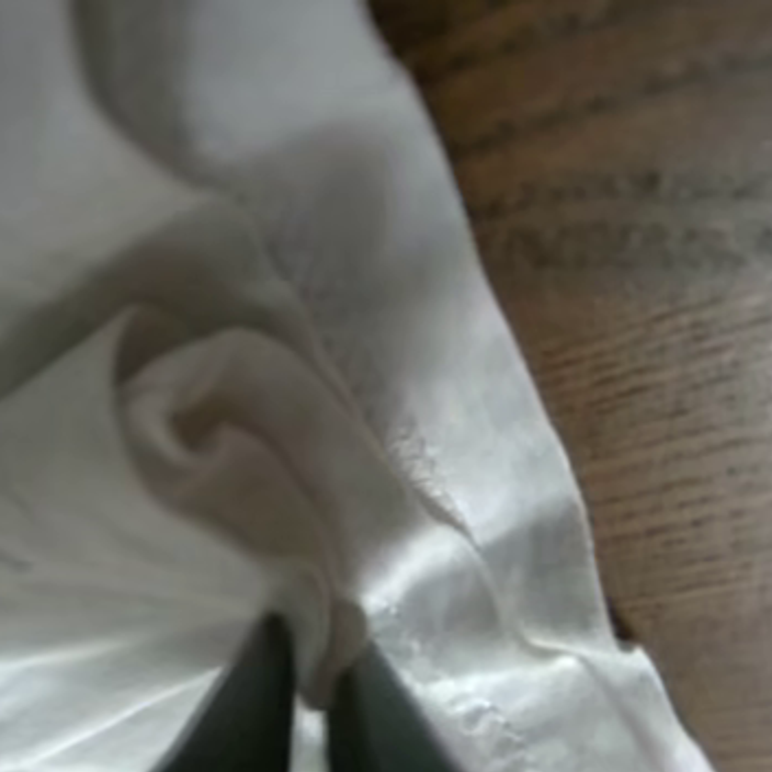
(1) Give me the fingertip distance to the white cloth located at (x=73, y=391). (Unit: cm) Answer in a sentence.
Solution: The distance separating the white cloth from the fingertips is 4.6 cm.
